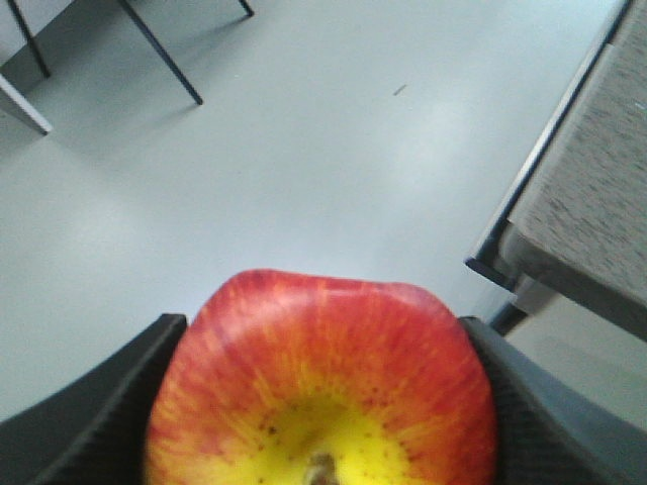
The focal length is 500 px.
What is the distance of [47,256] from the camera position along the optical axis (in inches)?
48.94

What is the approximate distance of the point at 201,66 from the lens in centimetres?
145.0

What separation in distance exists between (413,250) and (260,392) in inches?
43.37

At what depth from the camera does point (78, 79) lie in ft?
4.81

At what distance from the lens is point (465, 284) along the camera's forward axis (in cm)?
112.1

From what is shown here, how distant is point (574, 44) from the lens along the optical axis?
1.37m

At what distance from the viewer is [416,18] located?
4.783ft

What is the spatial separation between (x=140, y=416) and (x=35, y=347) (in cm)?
126.4

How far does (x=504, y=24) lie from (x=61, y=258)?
1.34 metres

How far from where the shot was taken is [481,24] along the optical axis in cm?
142.9

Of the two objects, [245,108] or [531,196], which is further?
[245,108]

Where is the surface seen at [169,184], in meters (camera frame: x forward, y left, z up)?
(1.295, 0.394, 0.108)

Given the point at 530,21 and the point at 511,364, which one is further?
the point at 530,21

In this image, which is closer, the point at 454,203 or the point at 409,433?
the point at 409,433

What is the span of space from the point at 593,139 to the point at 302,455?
0.28 meters

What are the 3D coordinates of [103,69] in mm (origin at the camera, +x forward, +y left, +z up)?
(1473, 638, 460)

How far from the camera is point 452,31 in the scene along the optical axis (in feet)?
4.68

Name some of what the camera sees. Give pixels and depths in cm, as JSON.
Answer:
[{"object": "apple", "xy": [324, 374], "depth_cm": 8.8}]
